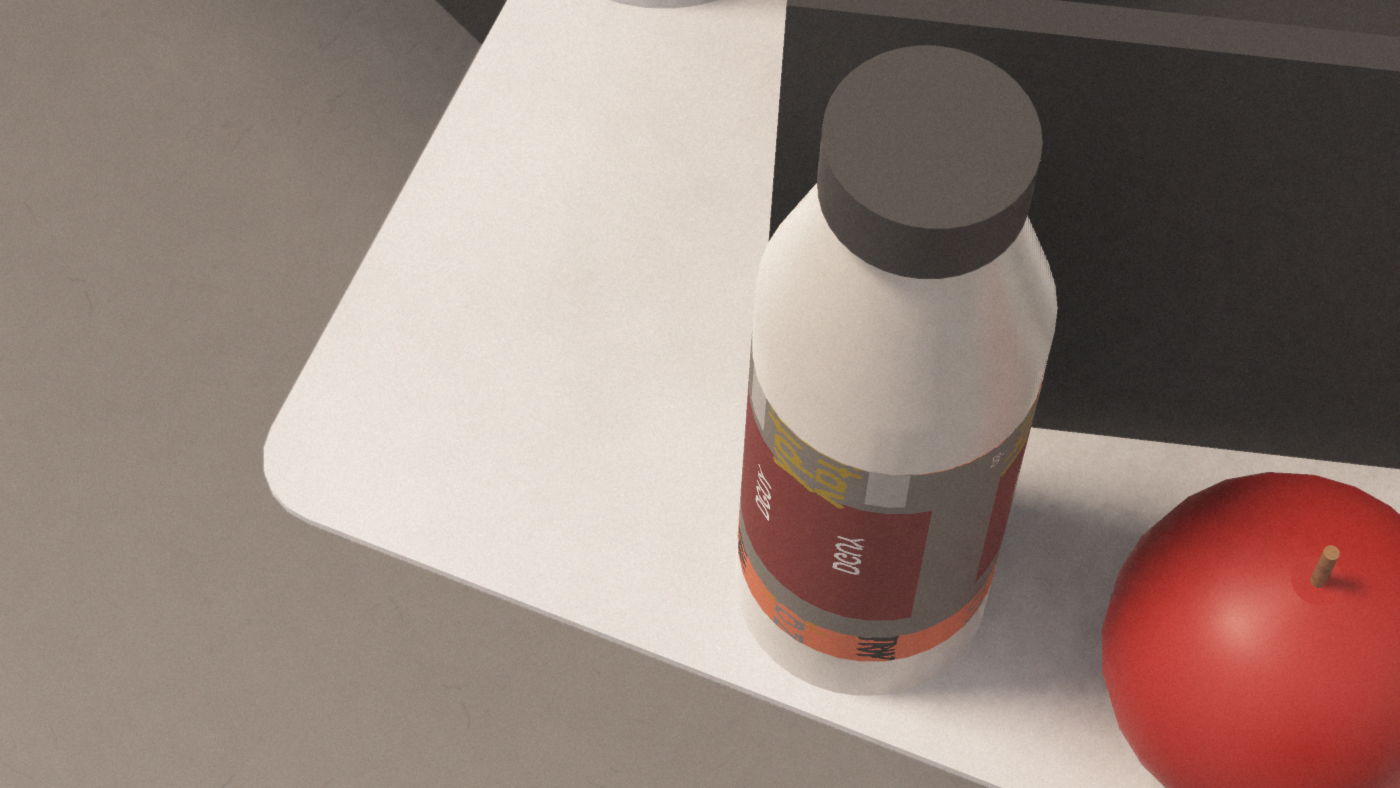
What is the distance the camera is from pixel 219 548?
1.27 m

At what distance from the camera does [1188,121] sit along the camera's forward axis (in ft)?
1.45

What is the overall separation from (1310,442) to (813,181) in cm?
11.6

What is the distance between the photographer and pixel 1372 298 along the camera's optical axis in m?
0.48

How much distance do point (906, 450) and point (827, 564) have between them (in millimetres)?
44

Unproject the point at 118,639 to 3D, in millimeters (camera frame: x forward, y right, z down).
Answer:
(1245, -250, 106)

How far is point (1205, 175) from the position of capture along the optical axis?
0.46 m

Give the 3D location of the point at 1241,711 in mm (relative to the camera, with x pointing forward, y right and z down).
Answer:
(455, 85, 50)

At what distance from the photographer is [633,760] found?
4.013 feet

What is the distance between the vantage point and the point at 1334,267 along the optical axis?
47.3cm

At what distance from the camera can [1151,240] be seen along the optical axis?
47.3 centimetres

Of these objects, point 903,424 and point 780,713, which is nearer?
point 903,424

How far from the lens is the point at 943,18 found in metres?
0.43

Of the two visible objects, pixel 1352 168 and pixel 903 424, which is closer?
pixel 903 424

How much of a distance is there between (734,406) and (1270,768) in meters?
0.13

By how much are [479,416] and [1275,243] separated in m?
0.15

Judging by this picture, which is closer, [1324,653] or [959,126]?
[959,126]

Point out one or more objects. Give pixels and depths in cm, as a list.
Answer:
- bottle (894, 375): 41.3 cm
